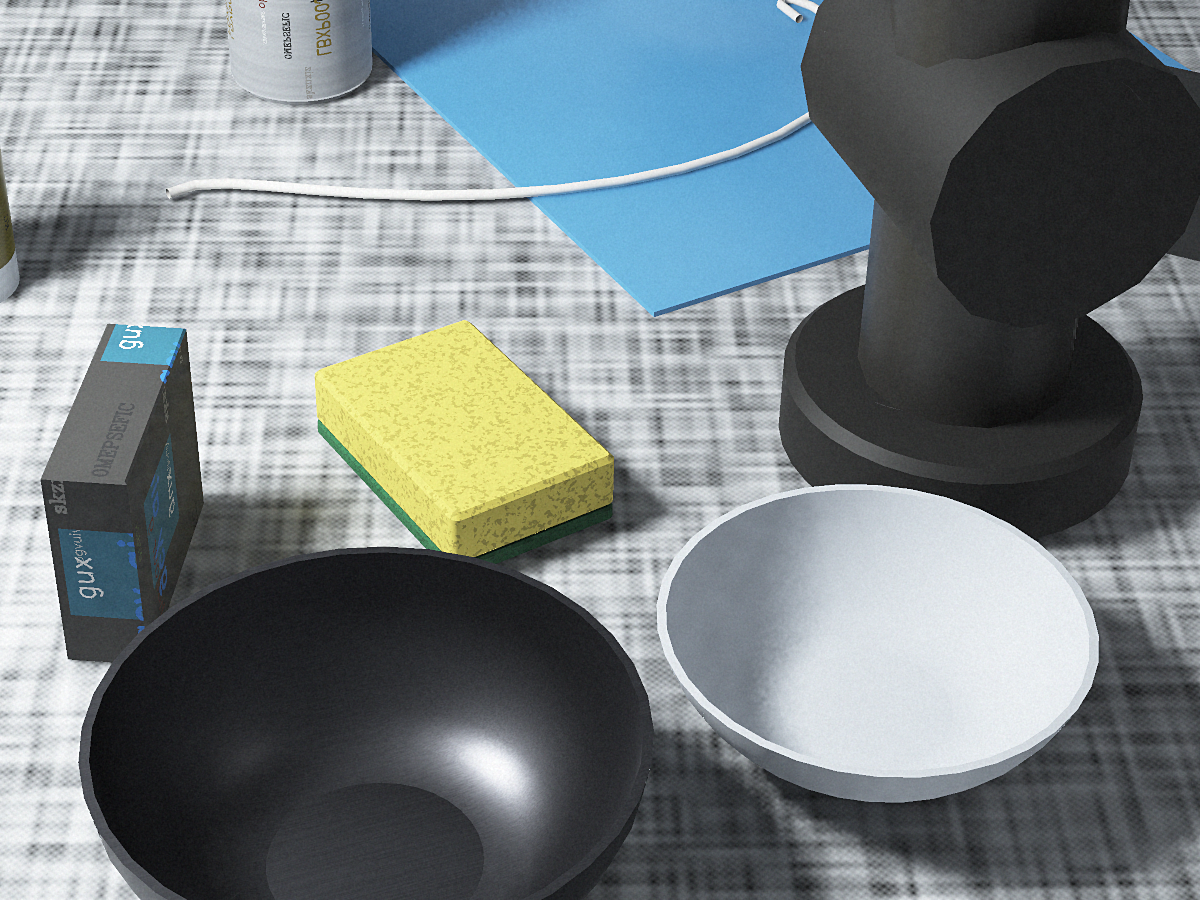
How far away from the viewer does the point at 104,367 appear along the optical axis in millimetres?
804

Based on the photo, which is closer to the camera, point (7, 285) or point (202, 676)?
point (202, 676)

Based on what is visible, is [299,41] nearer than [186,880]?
No

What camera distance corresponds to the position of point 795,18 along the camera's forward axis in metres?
1.18

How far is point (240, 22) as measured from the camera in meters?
1.09

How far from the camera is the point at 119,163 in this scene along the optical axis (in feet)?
3.48

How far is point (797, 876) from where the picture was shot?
73.4 centimetres

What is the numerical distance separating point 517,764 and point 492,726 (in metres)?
0.02

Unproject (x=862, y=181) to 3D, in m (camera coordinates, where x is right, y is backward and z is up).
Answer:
(0.091, -0.833, 0.093)

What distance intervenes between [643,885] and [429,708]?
9.2cm

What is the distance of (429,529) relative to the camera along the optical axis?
84.4 cm

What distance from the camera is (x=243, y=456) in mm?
895

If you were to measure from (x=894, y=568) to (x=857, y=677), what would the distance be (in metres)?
0.04

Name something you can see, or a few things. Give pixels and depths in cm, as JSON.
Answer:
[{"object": "sponge", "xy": [464, 445], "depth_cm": 85.6}]

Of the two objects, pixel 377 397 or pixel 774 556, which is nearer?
pixel 774 556

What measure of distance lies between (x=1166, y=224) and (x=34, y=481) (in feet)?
1.36

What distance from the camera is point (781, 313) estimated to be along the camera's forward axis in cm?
97.9

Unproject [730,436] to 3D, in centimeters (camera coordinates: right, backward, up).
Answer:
(5.0, -91.2, 0.5)
